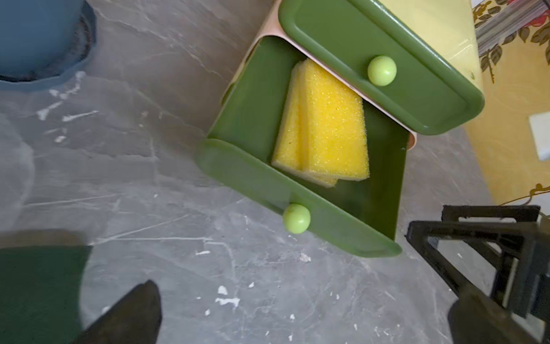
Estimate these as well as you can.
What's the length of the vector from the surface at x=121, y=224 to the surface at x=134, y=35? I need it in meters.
About 0.207 meters apart.

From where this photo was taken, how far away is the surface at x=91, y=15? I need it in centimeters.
It's 32.6 centimeters away.

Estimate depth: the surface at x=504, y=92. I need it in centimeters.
That's 66.2 centimeters.

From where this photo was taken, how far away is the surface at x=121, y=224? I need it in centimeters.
About 29.8 centimeters from the camera.

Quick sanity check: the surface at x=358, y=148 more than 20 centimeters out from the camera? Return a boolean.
True

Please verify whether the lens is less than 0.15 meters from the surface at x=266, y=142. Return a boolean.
False

